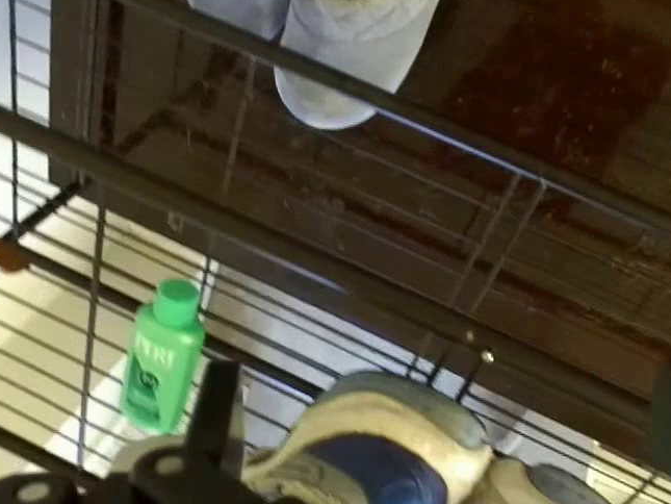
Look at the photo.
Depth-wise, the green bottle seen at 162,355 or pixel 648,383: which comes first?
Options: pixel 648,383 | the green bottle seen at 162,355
the green bottle seen at 162,355
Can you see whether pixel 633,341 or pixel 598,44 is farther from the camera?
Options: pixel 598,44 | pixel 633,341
pixel 633,341
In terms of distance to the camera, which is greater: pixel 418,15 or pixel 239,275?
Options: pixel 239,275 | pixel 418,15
pixel 239,275
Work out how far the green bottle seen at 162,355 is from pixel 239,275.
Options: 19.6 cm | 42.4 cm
42.4 cm
